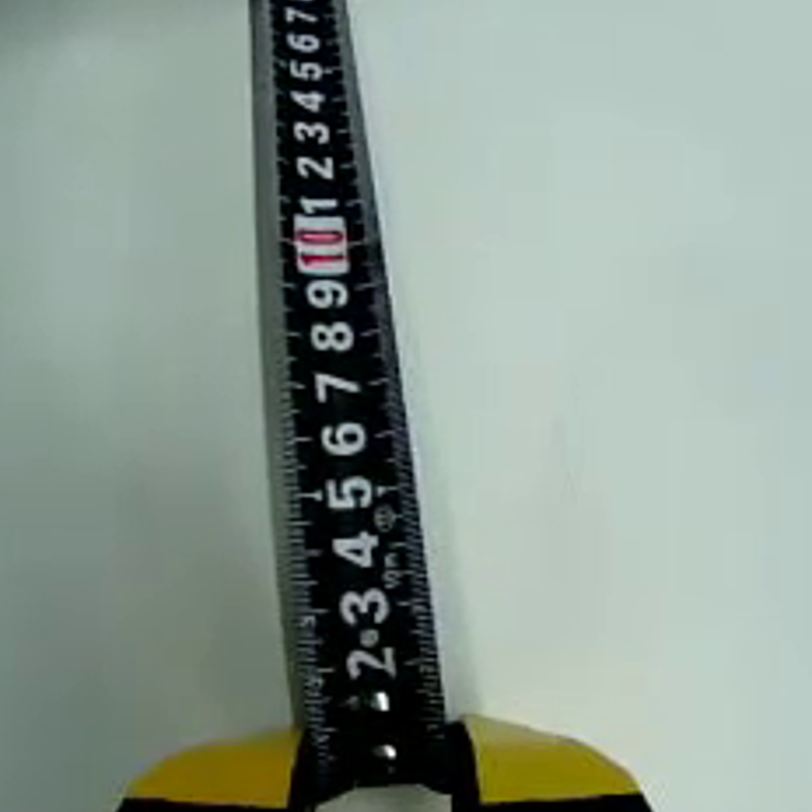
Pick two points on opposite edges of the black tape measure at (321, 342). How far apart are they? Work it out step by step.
Real span ≈ 2.4 cm
Opposite edges: (269, 349), (394, 333)
Span in pixels = sqrt((394 - 269)^2 + (349 - 333)^2) = 126 px
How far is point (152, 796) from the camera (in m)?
0.081
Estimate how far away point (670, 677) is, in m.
0.123
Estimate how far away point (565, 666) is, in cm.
12.6
